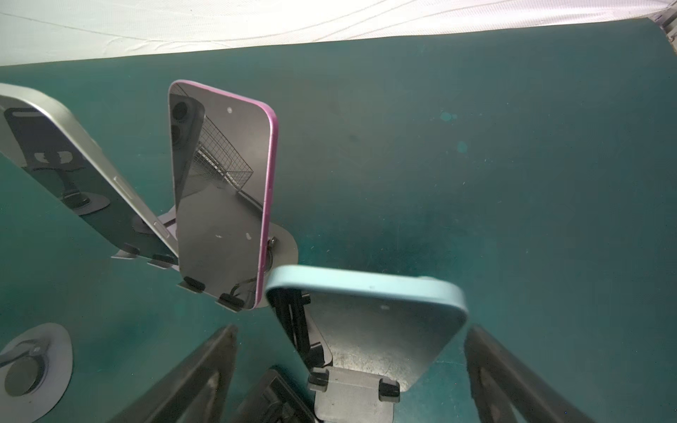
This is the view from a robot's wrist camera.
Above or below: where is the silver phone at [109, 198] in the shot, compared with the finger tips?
In the shot, the silver phone at [109, 198] is above the finger tips.
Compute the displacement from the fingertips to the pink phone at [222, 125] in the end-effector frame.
Roughly 73 mm left, 63 mm up and 83 mm forward.
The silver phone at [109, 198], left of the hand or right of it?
Left.
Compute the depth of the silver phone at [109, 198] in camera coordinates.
151 mm or so.
